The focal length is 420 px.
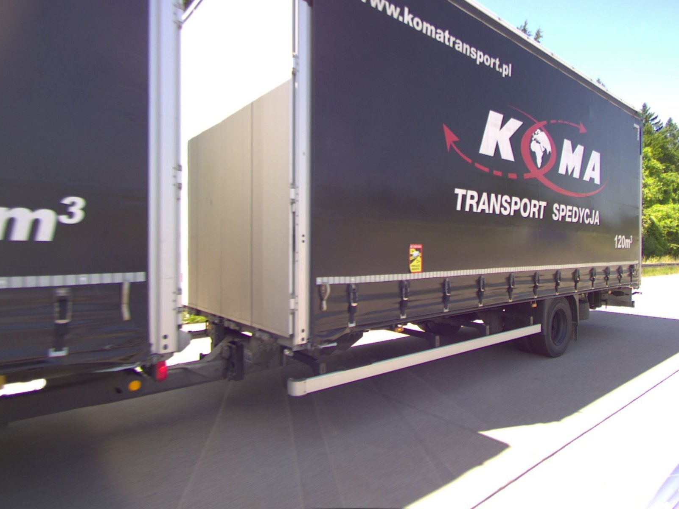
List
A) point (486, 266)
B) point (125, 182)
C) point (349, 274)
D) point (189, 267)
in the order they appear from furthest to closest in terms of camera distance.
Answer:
point (125, 182) > point (486, 266) > point (349, 274) > point (189, 267)

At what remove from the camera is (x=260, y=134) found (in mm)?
2878

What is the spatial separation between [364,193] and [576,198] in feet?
13.1

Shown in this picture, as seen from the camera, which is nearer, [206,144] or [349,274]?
[349,274]

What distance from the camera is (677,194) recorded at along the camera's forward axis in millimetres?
43338

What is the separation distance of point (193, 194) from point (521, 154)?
12.2 feet

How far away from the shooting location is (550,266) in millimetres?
5390

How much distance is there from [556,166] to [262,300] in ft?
13.5

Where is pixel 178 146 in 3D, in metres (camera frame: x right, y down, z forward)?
(-1.69, -1.10, 4.50)

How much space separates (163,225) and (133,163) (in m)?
7.99

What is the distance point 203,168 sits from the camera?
3909 mm

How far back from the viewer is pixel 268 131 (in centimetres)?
293

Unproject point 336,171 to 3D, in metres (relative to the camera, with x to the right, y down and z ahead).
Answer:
(-0.02, -0.64, 3.40)

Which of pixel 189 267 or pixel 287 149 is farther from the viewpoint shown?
pixel 287 149

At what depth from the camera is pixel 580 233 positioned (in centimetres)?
593

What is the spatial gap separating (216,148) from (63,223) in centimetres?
891

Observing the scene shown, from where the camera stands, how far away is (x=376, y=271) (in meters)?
3.37

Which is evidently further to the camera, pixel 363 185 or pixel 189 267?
pixel 363 185

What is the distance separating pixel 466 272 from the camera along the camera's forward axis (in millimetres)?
4228

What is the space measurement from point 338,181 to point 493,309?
151 inches

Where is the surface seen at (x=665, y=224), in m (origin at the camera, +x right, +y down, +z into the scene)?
(31.17, -2.73, 38.97)

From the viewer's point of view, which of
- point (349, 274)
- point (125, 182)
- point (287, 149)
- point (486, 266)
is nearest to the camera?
point (349, 274)

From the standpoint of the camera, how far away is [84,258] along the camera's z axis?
10353 mm
